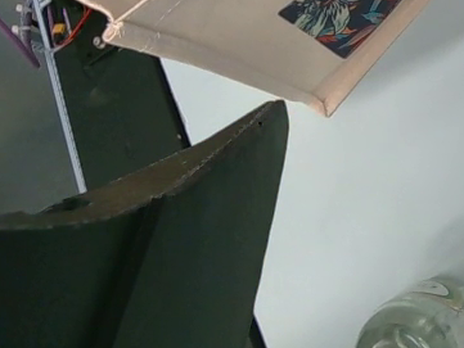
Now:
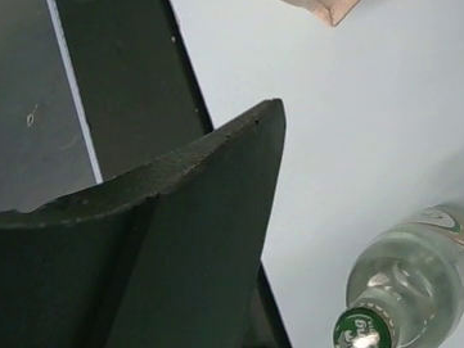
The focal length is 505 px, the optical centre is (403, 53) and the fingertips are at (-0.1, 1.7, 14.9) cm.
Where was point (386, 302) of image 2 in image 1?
out of view
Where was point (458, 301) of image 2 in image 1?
out of view
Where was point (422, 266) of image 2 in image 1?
[421, 332]
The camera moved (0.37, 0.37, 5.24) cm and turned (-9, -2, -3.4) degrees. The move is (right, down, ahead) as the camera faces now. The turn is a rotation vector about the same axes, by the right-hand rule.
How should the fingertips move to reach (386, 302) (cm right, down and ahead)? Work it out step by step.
Match in image 1: out of view, so can't triangulate
Depth ~ 23.2 cm
Right of the camera ~ -0.8 cm
Down from the camera ~ 11.6 cm
Offset = (right, down, depth) - fingertips = (-0.8, 11.6, 23.2) - (-0.1, 1.7, 14.9) = (-0.7, 9.9, 8.3) cm
Between the fingers? no
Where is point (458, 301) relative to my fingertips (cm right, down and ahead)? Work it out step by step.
Match in image 1: out of view, so can't triangulate
Depth ~ 26.6 cm
Right of the camera = (x - centre x) * depth / focal length = (458 - 403) * 26.6 / 505 = 2.9 cm
Down from the camera = (y - centre y) * depth / focal length = (301 - 53) * 26.6 / 505 = 13.1 cm
Offset = (right, down, depth) - fingertips = (2.9, 13.1, 26.6) - (-0.1, 1.7, 14.9) = (3.0, 11.4, 11.7) cm
Between the fingers? no
